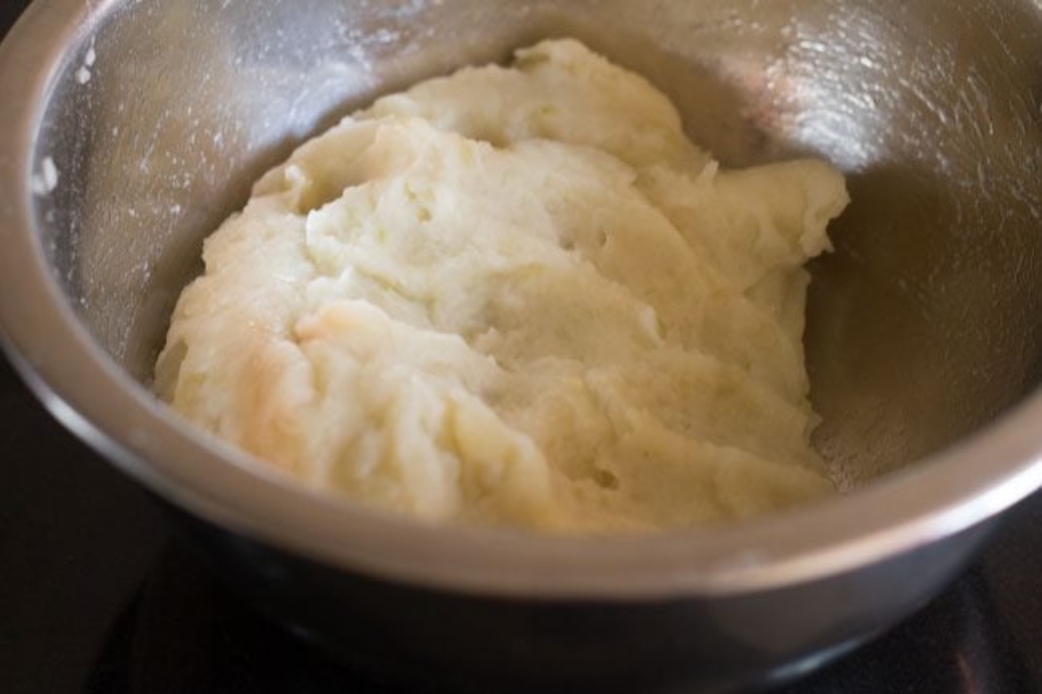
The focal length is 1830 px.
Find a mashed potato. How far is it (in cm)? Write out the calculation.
Location: (516, 310)
Edge pixels: (180, 300), (800, 314)
Size in pixels = √((800 − 180)² + (314 − 300)²) = 620 px
True size ≈ 14.0 cm
Distance = focal length × true size / size in pixels = 1830 × 14.0 / 620 = 41.3 cm
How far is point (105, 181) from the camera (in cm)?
40.6
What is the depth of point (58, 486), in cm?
41.4
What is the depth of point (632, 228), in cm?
43.1
